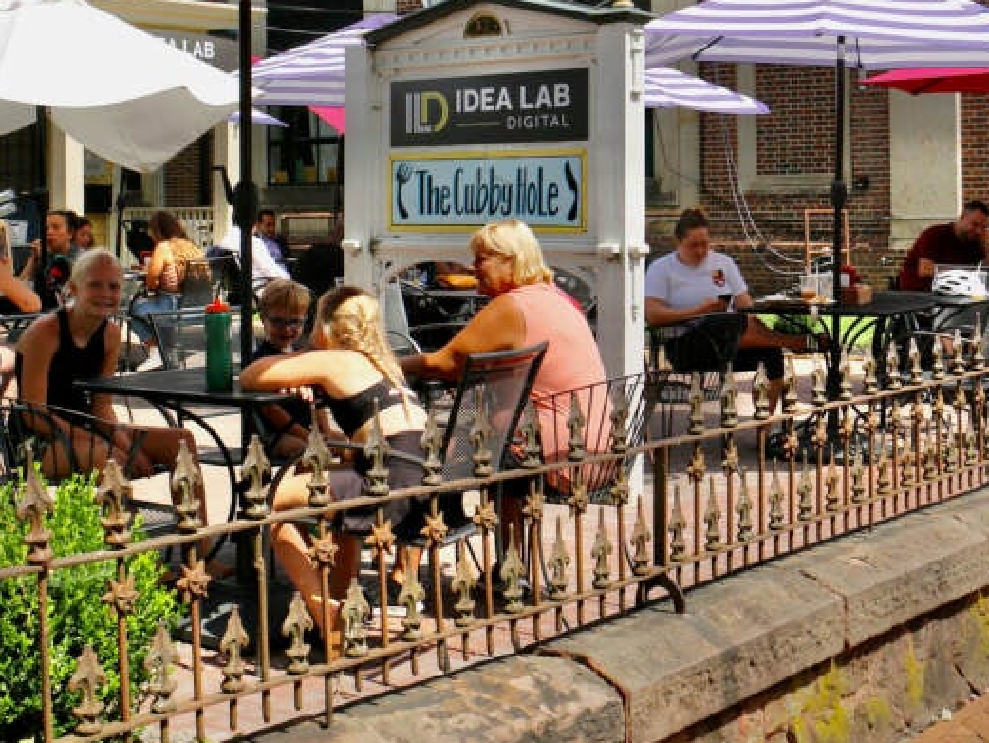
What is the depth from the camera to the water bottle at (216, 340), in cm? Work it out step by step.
Edges: (216, 299), (218, 392)
Real span across the line of sight ~ 34.3 cm
Span in pixels = sqrt((218 - 216)**2 + (392 - 299)**2) = 93 px
Focal length ~ 1550 px
Depth = focal length * real span / span in pixels = 1550 * 34.3 / 93 = 571.7 cm
